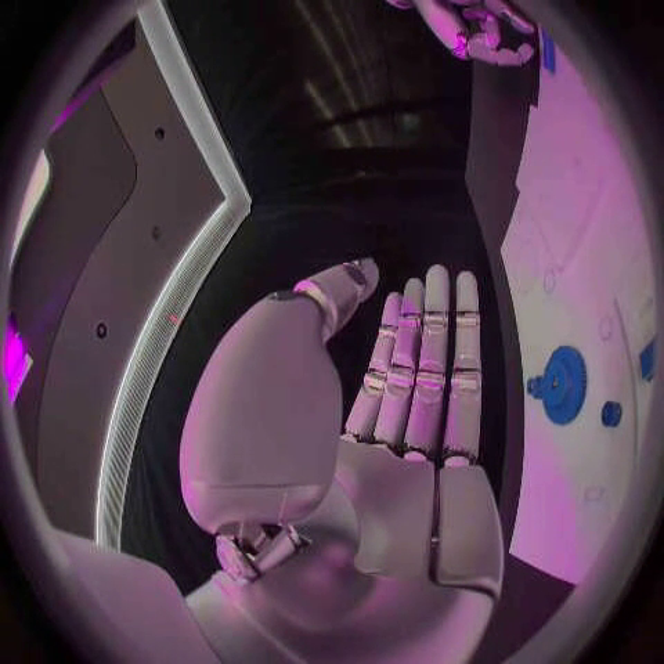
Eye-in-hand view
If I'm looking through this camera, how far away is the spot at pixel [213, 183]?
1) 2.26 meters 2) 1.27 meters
2

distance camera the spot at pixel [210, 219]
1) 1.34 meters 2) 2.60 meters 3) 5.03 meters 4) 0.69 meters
1

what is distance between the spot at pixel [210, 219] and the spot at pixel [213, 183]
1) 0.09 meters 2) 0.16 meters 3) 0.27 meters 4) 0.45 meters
3

